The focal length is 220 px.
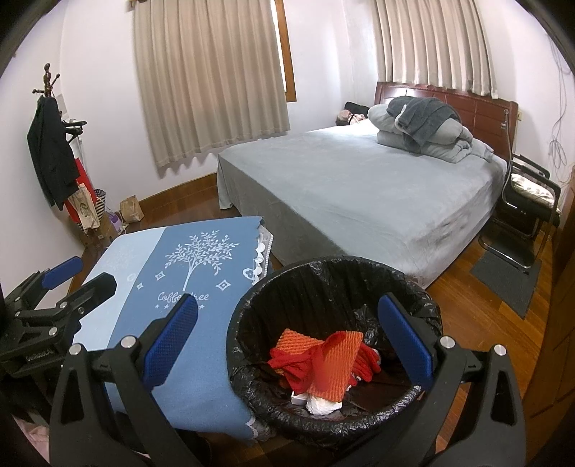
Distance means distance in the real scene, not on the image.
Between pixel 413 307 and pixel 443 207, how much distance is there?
548 mm

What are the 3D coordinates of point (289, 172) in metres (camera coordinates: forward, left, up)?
(1.055, -0.002, 0.313)

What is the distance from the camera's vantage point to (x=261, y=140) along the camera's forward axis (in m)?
1.76

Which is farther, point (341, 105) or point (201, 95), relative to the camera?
point (341, 105)

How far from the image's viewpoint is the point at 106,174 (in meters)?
1.63

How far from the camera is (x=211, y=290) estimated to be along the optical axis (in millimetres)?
424

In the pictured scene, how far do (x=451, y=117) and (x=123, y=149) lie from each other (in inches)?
111.27

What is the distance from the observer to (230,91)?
6.057 ft

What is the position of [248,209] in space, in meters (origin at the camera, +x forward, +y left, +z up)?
(1.409, 0.258, 0.168)

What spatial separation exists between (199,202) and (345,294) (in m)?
1.99

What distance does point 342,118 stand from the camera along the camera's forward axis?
2.56 meters

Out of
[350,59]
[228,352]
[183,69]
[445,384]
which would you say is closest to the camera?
[445,384]

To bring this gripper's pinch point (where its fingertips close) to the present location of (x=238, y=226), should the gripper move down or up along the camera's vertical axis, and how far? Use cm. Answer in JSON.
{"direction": "up", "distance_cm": 6.2}

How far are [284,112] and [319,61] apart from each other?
95.8 centimetres

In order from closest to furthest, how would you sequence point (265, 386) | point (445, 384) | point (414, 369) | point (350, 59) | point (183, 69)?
point (445, 384) < point (414, 369) < point (265, 386) < point (183, 69) < point (350, 59)

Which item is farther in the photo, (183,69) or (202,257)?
(183,69)

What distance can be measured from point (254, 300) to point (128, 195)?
2.30m

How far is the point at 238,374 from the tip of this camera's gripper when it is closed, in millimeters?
207

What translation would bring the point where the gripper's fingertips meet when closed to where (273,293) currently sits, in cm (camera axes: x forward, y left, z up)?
(27.6, 3.0, -7.2)

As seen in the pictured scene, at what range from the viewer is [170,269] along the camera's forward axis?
1.605ft

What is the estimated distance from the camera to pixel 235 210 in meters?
1.80

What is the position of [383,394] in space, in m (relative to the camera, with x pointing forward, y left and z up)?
(0.253, -0.147, -0.246)

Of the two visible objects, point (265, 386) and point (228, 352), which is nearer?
point (265, 386)

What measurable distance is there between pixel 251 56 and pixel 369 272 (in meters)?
2.42

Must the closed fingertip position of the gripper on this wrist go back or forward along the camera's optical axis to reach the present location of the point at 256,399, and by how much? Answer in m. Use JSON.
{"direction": "forward", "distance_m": 0.090}

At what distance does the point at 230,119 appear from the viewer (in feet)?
6.55

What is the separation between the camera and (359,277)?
0.42m
